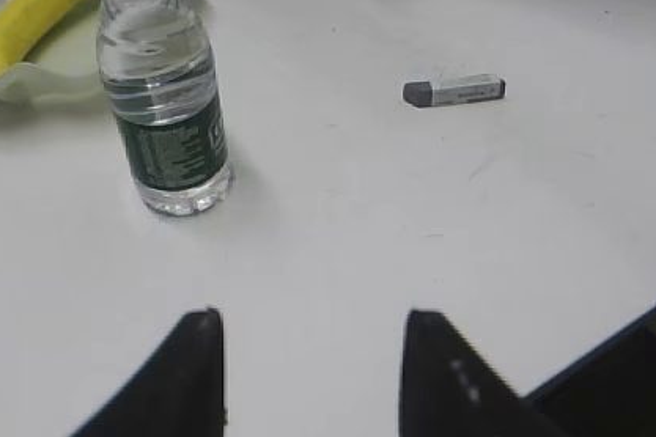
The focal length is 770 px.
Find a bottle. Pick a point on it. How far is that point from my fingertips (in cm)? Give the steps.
Where the fingertips would meet: pixel (311, 385), depth ≈ 12.0 cm
Bottle: pixel (154, 52), depth ≈ 36.9 cm
Forward = object depth − fingertip depth = 36.9 − 12.0 = 24.9 cm
Right of the fingertips ≈ -6.9 cm
Down from the fingertips ≈ -8.5 cm
Total distance = √(forward² + right² + down²) = √(24.9² + (-6.9)² + (-8.5)²) = 27.2 cm
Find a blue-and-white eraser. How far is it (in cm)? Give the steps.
Location: (475, 88)
Opposite edges: (403, 96), (504, 85)
Size in pixels = √((504 − 403)² + (96 − 85)²) = 102 px
Physical size ≈ 6.5 cm
Distance = focal length × physical size ÷ size in pixels = 770 × 6.5 ÷ 102 = 49.1 cm
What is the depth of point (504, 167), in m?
0.467
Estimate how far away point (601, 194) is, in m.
0.450
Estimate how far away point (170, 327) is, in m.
0.404
